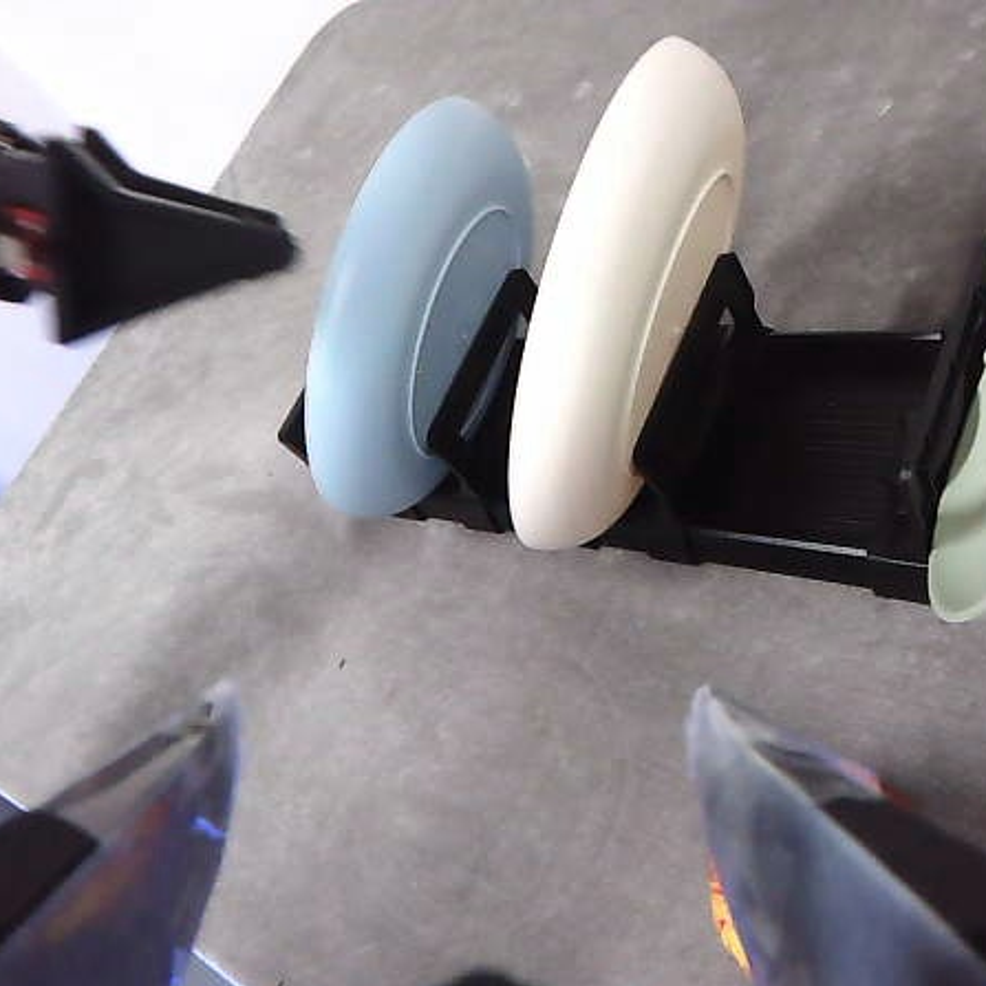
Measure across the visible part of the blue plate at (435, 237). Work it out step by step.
Actual span ≈ 18.3 cm
Edges: (336, 506), (486, 110)
Span in the image = √((486 - 336)² + (506 - 110)²) = 423 px
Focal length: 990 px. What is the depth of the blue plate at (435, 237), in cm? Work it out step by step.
Depth = focal length · actual span / span in the image = 990 · 18.3 / 423 = 42.8 cm
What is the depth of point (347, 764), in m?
0.488
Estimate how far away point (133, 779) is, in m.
0.101
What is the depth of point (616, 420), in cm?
34.4
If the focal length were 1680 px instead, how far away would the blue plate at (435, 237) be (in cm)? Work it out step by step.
Depth = focal length · actual span / span in the image = 1680 · 18.3 / 423 = 72.7 cm
